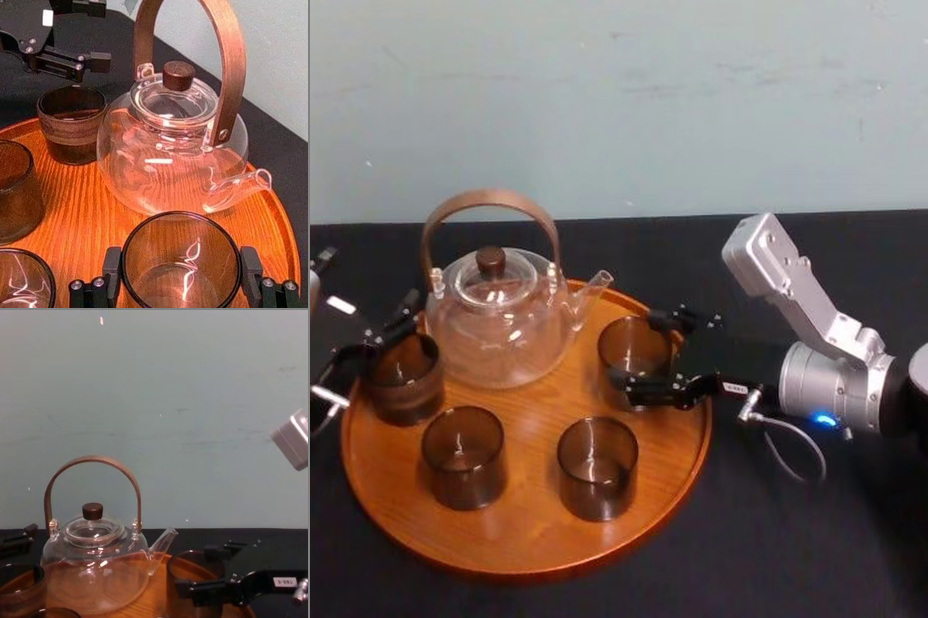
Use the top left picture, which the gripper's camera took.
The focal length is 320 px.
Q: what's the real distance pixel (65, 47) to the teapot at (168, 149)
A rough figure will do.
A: Around 43 cm, point to point.
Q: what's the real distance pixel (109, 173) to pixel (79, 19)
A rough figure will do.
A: Around 56 cm, point to point.
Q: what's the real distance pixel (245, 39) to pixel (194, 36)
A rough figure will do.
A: Around 13 cm, point to point.
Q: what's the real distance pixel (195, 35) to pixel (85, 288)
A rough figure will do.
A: Around 50 cm, point to point.
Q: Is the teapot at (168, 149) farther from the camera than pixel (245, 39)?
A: no
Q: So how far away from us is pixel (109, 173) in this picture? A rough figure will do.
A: The depth is 28 cm.
